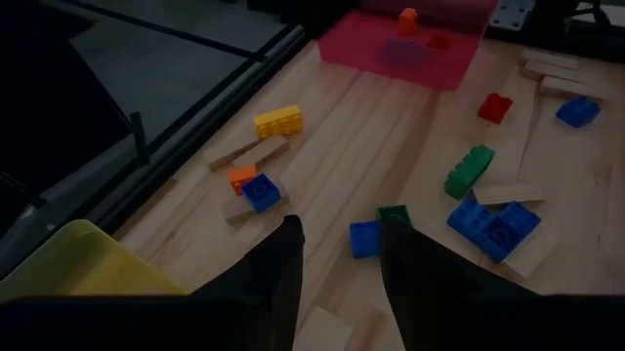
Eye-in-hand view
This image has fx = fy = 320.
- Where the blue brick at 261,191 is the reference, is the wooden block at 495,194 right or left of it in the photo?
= right
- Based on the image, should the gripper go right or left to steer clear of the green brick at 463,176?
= left
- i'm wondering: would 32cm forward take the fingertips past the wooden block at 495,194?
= yep
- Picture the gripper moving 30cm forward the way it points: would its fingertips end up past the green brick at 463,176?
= yep
